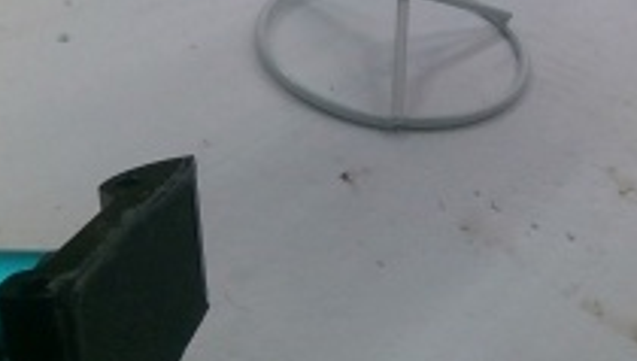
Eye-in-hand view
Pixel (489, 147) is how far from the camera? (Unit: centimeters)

27.8

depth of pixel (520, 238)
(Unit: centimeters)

24.0

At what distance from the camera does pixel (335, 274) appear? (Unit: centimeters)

22.5

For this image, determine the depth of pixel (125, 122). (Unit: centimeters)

27.6

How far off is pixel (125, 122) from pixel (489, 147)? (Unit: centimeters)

15.1

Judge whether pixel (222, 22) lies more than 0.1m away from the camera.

yes

